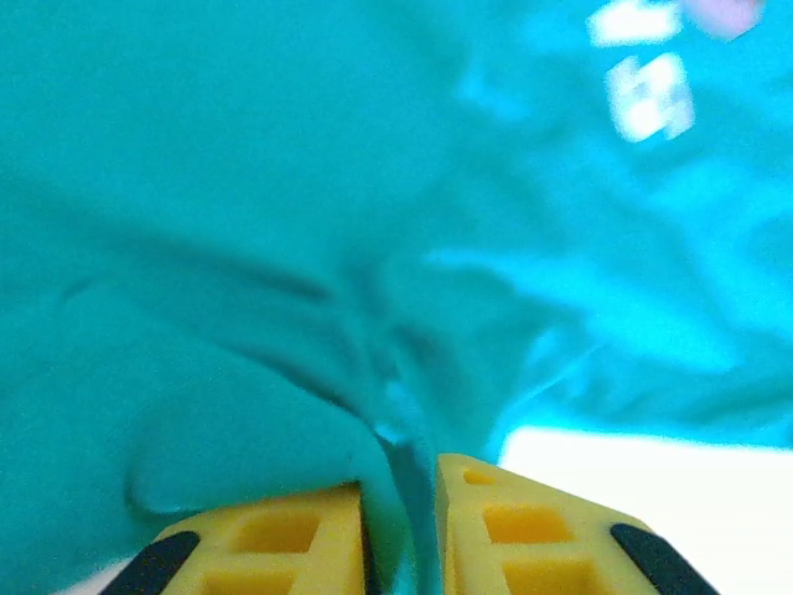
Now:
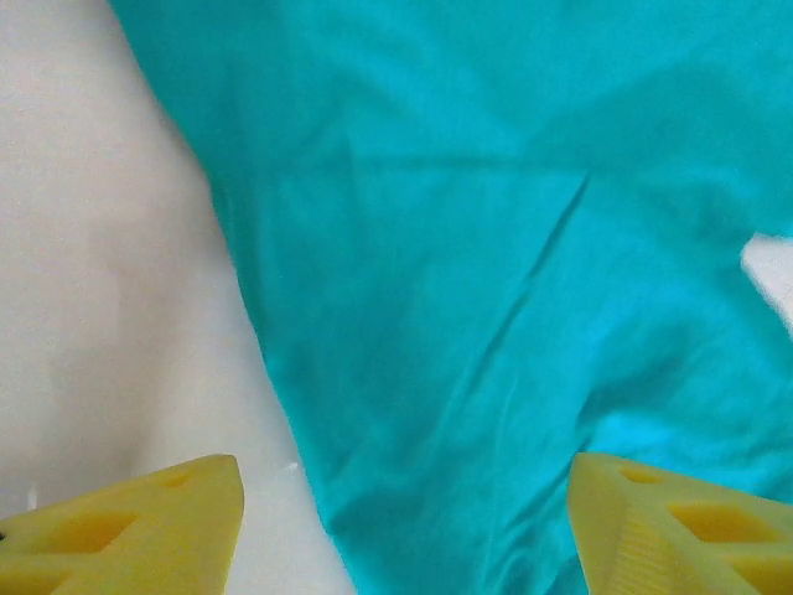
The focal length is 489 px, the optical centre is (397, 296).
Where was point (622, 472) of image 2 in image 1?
on the gripper
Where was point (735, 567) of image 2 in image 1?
on the gripper
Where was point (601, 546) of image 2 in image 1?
on the gripper
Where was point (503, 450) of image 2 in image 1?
out of view
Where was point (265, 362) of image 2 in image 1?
out of view
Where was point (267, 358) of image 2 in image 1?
out of view
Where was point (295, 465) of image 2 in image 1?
out of view
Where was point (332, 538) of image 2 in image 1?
out of view
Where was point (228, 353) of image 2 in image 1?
out of view
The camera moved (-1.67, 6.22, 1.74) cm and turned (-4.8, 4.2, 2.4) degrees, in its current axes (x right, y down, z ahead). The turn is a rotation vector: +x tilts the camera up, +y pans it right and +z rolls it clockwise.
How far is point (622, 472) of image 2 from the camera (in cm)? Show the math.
Match in image 1: it moves with the camera, so can't triangulate
Depth ≈ 8.0 cm
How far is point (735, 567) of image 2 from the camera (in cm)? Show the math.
Match in image 1: it moves with the camera, so can't triangulate
Depth ≈ 5.8 cm
